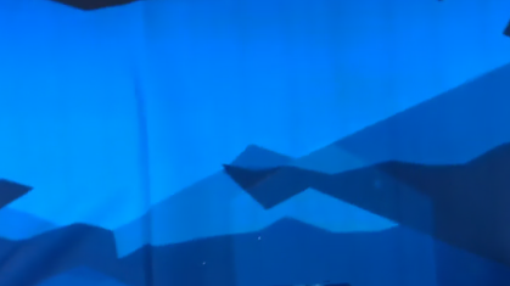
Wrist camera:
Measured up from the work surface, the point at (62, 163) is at 0.0 cm.
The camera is 46.0 cm above the work surface.
